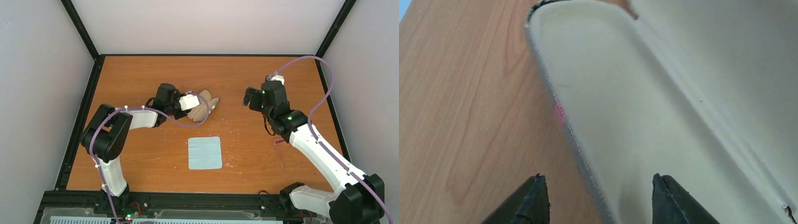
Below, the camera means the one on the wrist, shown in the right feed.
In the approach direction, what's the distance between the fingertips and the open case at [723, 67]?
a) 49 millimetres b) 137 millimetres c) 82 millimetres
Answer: a
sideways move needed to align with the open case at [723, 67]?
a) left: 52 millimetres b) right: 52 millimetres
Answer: b
